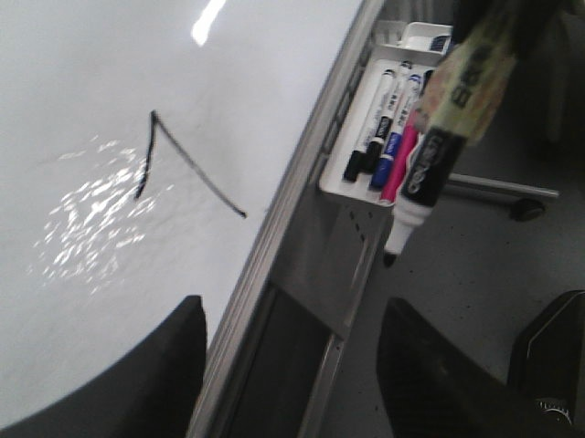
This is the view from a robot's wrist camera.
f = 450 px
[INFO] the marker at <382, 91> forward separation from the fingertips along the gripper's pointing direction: 42.6 cm
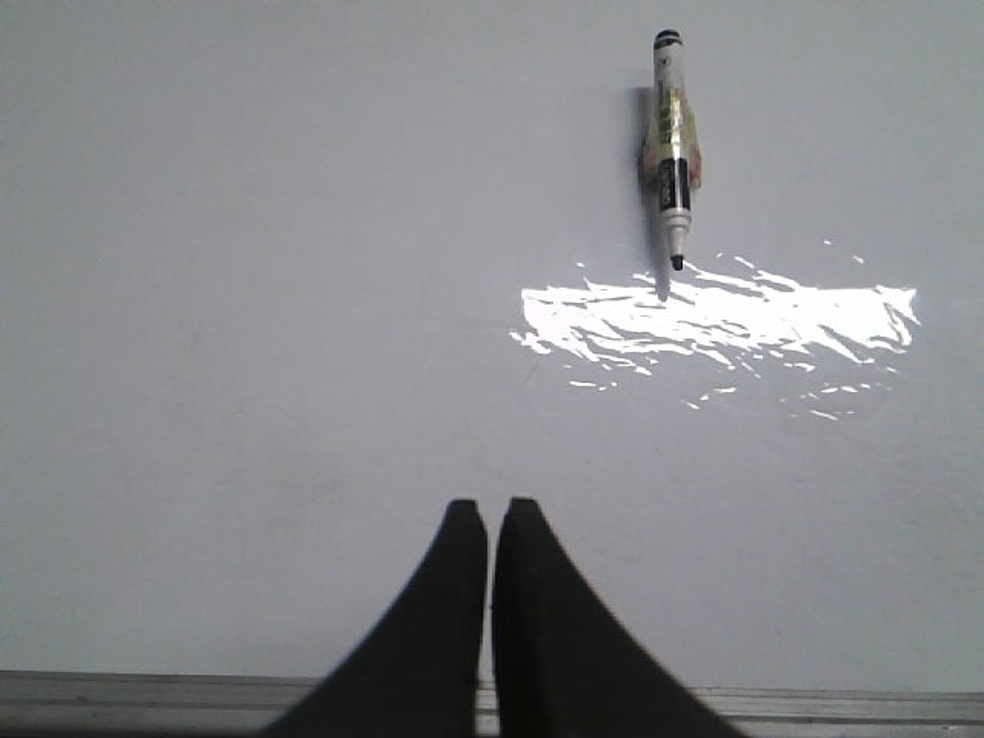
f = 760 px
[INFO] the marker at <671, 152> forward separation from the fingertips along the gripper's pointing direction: 27.4 cm
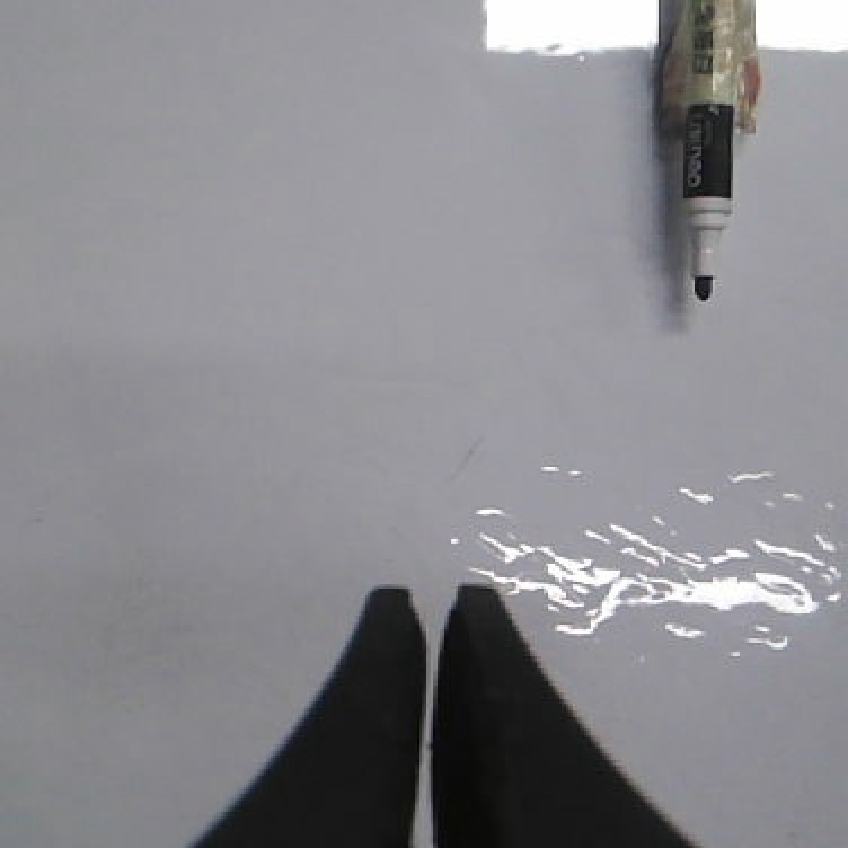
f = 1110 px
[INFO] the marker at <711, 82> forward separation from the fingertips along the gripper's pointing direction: 22.7 cm
